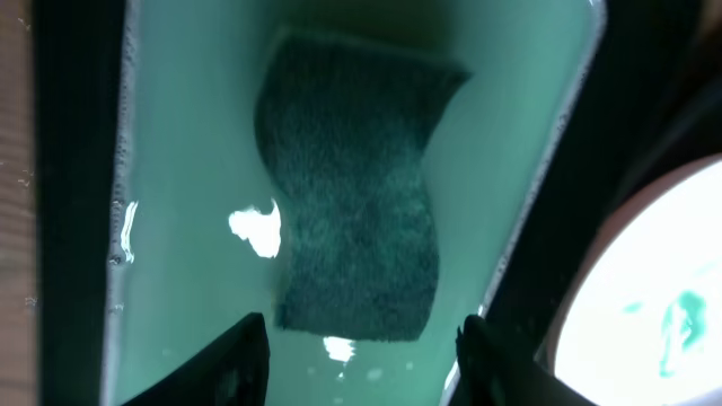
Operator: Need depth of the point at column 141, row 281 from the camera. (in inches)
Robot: The camera is 6.1 inches from the point at column 141, row 281.
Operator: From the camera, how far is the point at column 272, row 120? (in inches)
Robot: Its depth is about 5.0 inches.
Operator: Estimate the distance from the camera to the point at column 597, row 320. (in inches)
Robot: The point at column 597, row 320 sits about 7.6 inches away.
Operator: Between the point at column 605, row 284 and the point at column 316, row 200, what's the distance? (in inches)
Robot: About 6.0 inches, straight-line.
